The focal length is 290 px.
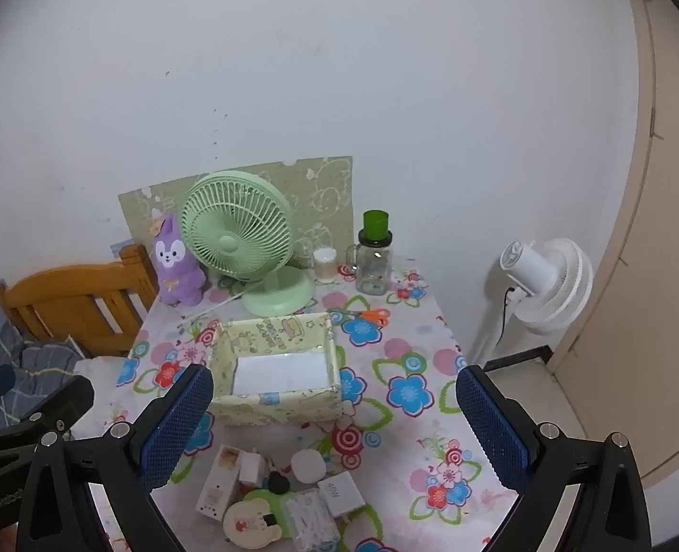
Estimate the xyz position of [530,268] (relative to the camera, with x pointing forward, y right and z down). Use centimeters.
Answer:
(64.0, 49.4, -2.3)

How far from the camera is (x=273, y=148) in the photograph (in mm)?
583

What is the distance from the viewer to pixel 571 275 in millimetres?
587

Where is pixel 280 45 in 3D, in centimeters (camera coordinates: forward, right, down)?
(44.8, -11.5, -46.5)

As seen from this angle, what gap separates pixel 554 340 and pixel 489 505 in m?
1.241

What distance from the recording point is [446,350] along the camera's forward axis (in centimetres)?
52.3

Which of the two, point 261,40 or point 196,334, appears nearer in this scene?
point 261,40

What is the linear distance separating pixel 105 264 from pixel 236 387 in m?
0.576

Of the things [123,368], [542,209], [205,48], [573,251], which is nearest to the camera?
[205,48]

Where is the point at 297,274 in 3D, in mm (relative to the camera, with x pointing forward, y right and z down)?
(703, -101, -4)

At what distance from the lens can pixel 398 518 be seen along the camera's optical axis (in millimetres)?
285

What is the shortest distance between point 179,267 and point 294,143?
38.2 centimetres

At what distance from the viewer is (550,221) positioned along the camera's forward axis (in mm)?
771

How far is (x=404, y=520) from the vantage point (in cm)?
28.2

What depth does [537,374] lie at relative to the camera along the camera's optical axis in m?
1.205

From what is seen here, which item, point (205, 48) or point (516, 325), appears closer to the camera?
point (205, 48)

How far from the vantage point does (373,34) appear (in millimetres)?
451

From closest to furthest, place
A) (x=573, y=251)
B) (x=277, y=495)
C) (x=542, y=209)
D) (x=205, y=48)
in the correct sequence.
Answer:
(x=277, y=495)
(x=205, y=48)
(x=573, y=251)
(x=542, y=209)

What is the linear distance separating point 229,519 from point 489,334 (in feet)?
3.567

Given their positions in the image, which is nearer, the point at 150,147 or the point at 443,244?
the point at 150,147

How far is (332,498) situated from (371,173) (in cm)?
63.2

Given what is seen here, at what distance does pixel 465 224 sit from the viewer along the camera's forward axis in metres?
0.751

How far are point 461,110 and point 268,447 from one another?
779mm
